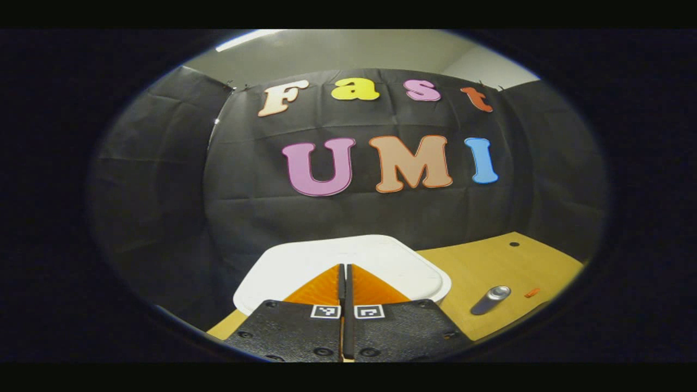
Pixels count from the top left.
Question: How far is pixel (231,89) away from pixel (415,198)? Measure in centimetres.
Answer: 125.1

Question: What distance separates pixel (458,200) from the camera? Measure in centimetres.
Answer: 63.0

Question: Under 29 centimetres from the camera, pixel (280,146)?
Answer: No

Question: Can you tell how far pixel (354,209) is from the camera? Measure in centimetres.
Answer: 69.2

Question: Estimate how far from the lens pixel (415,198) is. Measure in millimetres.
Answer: 664

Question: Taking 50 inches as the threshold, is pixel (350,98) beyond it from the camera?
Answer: No

